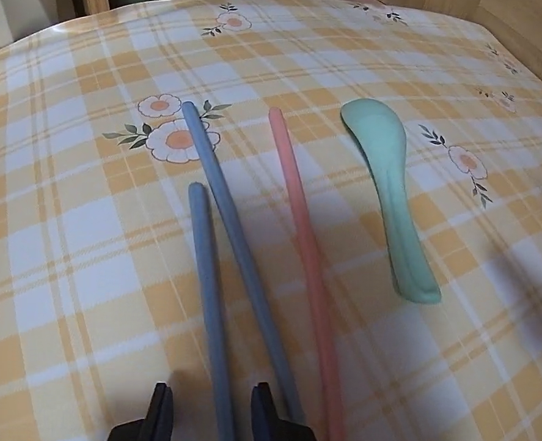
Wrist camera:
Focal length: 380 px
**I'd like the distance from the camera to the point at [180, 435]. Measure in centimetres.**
10.8 centimetres

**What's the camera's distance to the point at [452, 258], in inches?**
6.7 inches

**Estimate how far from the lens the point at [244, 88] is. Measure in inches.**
9.3 inches

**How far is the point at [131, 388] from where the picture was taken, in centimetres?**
11.5 centimetres

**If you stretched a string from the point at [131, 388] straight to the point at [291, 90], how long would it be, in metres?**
0.202 metres

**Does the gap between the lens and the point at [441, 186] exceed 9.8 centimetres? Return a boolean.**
True

